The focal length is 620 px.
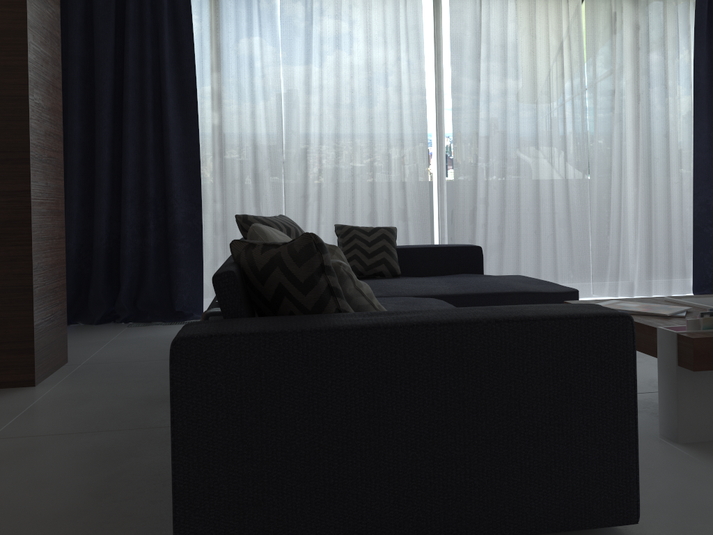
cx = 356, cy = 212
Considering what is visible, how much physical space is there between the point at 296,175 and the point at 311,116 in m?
0.45

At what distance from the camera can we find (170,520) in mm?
1488

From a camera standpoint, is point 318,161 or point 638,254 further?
point 638,254

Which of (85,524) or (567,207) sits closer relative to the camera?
(85,524)

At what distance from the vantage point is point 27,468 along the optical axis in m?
1.82

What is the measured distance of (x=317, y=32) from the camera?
4.63m

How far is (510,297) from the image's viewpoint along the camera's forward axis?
3.27m

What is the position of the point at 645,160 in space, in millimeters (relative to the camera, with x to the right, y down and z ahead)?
(2333, -419, 4959)

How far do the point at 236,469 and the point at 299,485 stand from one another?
133 millimetres

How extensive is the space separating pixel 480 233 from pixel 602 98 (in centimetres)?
148

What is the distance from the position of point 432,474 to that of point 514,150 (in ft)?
12.5

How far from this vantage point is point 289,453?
125 cm

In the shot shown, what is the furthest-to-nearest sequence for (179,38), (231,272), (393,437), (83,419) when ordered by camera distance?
(179,38)
(83,419)
(231,272)
(393,437)

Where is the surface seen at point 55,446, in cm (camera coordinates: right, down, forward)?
(-97, 76, 199)

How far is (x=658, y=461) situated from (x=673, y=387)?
0.25 metres

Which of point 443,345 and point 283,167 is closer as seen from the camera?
point 443,345

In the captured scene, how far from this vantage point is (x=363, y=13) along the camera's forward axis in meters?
4.65

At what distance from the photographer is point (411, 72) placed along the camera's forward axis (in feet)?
15.5

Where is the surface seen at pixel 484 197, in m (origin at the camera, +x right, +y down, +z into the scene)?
(0.99, -0.12, 4.75)

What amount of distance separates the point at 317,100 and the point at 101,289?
205 cm

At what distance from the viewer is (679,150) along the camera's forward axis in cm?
499

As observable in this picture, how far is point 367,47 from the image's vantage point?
4632mm

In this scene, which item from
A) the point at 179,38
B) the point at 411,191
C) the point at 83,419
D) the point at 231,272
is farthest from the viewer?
the point at 411,191
